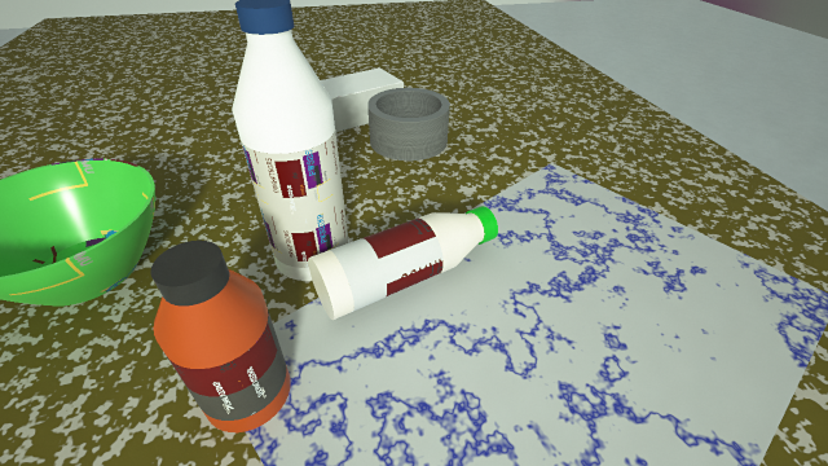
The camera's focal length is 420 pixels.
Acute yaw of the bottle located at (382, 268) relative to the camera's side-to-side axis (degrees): 31 degrees
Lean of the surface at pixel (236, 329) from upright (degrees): 30 degrees
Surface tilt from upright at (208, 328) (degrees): 30 degrees
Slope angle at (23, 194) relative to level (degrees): 67 degrees
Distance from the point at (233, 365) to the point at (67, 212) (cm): 27 centimeters
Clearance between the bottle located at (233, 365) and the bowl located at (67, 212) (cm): 10 centimeters
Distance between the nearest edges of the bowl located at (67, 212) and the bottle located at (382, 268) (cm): 12 centimeters
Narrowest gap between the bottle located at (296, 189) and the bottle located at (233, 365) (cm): 7 centimeters
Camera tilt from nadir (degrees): 49 degrees
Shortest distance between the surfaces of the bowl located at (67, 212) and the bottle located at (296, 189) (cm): 8 centimeters
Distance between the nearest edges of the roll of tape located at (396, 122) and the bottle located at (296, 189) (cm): 14 centimeters
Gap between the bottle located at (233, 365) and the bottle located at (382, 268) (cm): 4 centimeters
